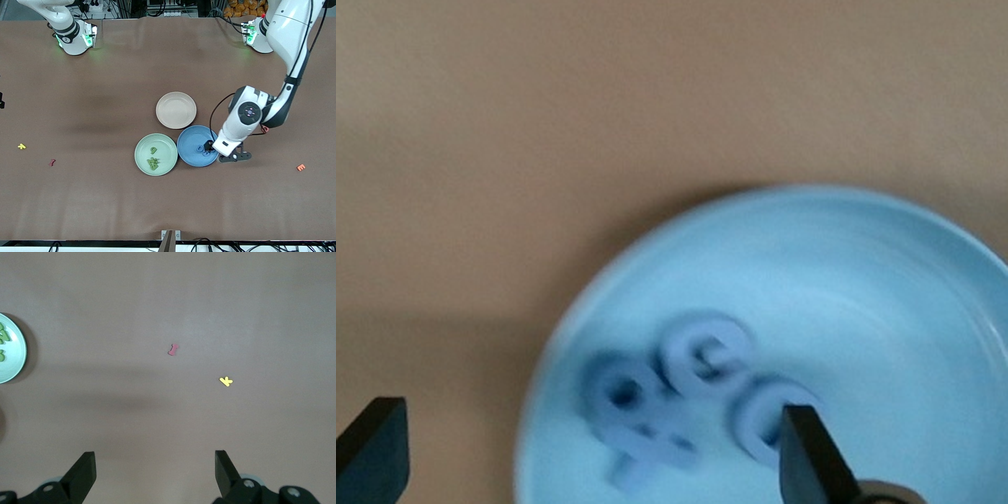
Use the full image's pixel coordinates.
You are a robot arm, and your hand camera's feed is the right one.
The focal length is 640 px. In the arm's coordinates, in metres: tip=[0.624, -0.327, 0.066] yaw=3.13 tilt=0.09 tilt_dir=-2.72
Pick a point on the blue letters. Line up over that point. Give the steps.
Blue letters: pixel (673, 372)
Where the gripper would land: (592, 363)
Gap right in the picture ≈ 0.028 m
Gap up in the picture ≈ -0.005 m
Picture right, in the arm's axes = (cos(yaw), sin(yaw)) = (cos(3.13), sin(3.13)) = (-1.000, 0.012)
Picture up, in the arm's axes = (-sin(yaw), cos(yaw)) = (-0.012, -1.000)
Move = gap right × picture right + gap up × picture up = 0.028 × (-1.000, 0.012) + (-0.005) × (-0.012, -1.000) = (-0.028, 0.005) m
Goal = tip + move = (0.624, -0.327) + (-0.028, 0.005) = (0.596, -0.322) m
Length of the move = √((-0.028)² + 0.005²) = 0.028 m
Lined up to begin with (within 0.02 m)? 0.028 ≥ 0.02, so no
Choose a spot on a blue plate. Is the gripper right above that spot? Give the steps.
Blue plate: pixel (958, 334)
Where the gripper would land: (592, 363)
Gap right in the picture ≈ 0.134 m
Gap up in the picture ≈ 0.005 m
Picture right, in the arm's axes = (cos(yaw), sin(yaw)) = (cos(3.13), sin(3.13)) = (-1.000, 0.012)
Picture up, in the arm's axes = (-sin(yaw), cos(yaw)) = (-0.012, -1.000)
Move = gap right × picture right + gap up × picture up = 0.134 × (-1.000, 0.012) + 0.005 × (-0.012, -1.000) = (-0.134, -0.003) m
Goal = tip + move = (0.624, -0.327) + (-0.134, -0.003) = (0.490, -0.330) m
Length of the move = √((-0.134)² + (-0.003)²) = 0.134 m
Lined up (within 0.02 m)? 0.134 ≥ 0.02, so no
